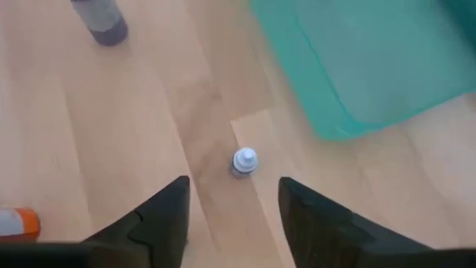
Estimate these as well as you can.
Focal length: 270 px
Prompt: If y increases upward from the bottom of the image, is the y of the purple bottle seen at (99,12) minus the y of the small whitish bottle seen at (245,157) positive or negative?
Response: positive

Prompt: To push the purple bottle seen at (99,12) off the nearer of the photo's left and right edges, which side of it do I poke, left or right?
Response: right

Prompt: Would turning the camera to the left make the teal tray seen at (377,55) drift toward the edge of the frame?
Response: yes

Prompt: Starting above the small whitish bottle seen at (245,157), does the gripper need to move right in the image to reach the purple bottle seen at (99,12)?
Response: no

